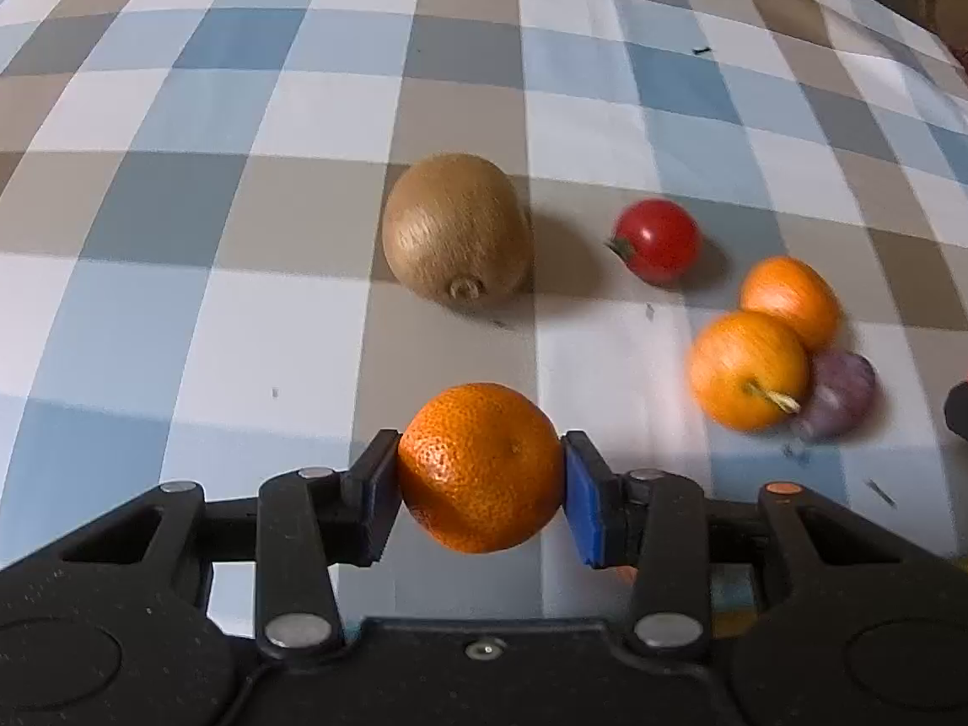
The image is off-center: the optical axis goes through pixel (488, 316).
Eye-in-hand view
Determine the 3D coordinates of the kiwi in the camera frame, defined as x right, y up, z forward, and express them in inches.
(-0.4, 0.9, 7.9)
